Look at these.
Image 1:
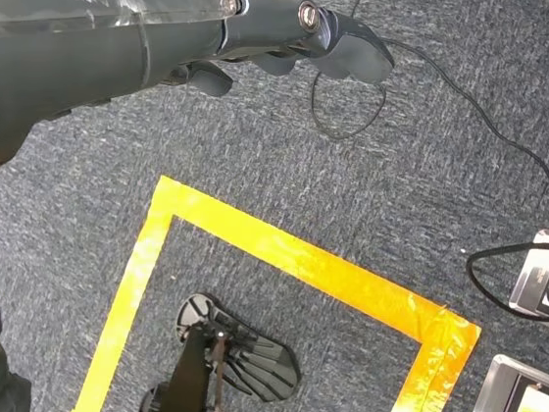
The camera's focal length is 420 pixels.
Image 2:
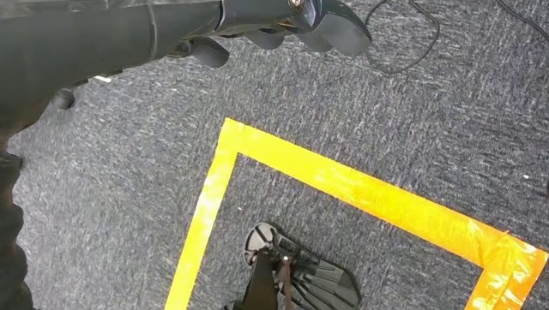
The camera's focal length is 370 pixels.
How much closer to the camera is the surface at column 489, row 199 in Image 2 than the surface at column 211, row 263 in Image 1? 20.2 cm.
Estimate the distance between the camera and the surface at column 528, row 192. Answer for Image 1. 53.9 cm.
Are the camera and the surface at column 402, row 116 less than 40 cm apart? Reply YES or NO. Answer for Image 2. NO.
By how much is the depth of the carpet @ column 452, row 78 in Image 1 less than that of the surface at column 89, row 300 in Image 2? 39.1 cm.
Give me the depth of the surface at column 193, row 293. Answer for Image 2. 78.9 cm.
